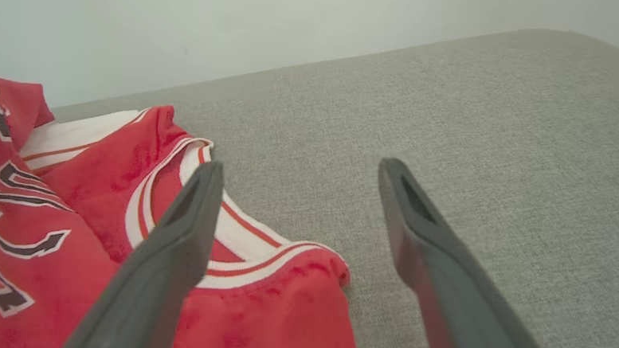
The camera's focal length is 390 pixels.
Operator: Determine whether point x=287, y=102 or the red cloth @ x=4, y=226 is closer to the camera.
Robot: the red cloth @ x=4, y=226
Operator: Check whether the distance from the camera to point x=523, y=89 exceeds 0.7 meters.
Robot: no
Operator: Which would the camera see as farther away: point x=534, y=148 or point x=154, y=9?
Robot: point x=154, y=9
Operator: Is it point x=110, y=180 or point x=413, y=82 that's farther from the camera?
Robot: point x=413, y=82
